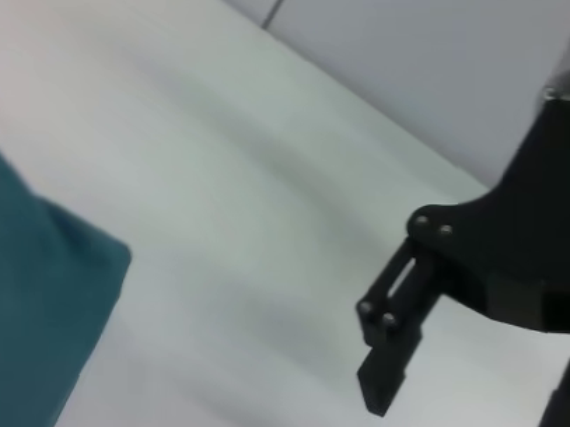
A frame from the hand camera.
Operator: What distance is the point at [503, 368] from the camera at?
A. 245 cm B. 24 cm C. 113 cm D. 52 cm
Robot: D. 52 cm
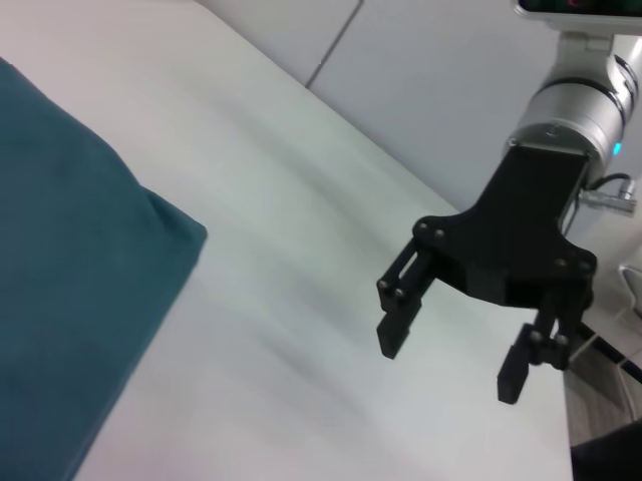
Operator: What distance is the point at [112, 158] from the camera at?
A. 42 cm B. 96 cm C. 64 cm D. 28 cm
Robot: A. 42 cm
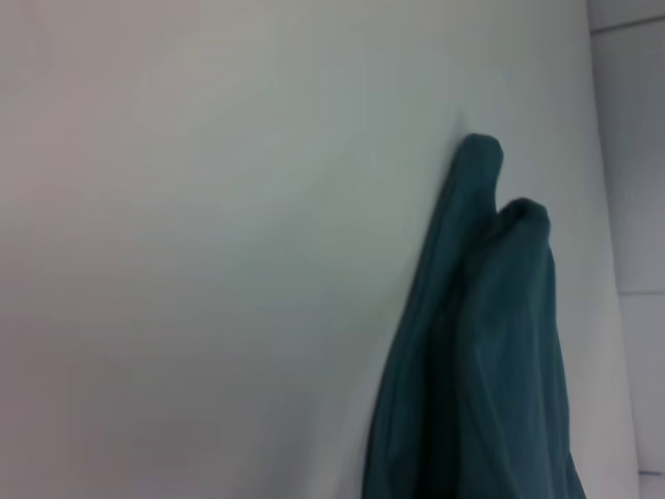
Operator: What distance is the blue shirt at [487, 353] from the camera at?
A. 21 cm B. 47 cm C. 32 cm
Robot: A. 21 cm
